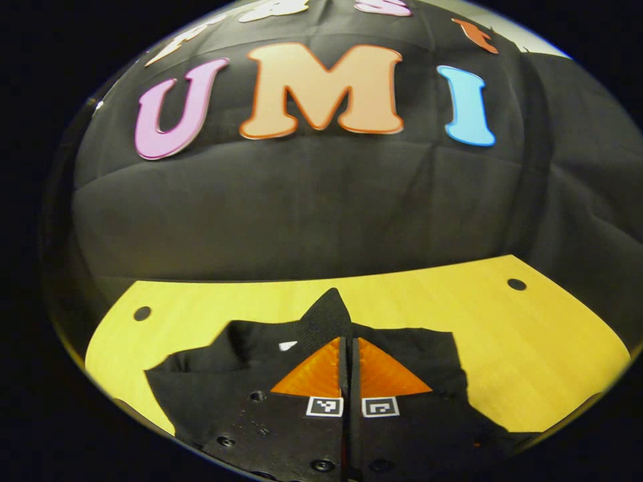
Give the depth of point <254, 252> relative to the camera.
461 mm

Give the depth of point <418, 365> relative to the camera.
210 mm

Give the depth of point <464, 181> relative to the camera.
410 mm

Give the depth of point <211, 228> relative to the camera.
429 mm

Give the depth of point <248, 262> relative to the camera.
470 mm

Give the depth of point <239, 159> relative to the camera.
382 mm

I want to know how far point <350, 292> is from the camera.
405 mm

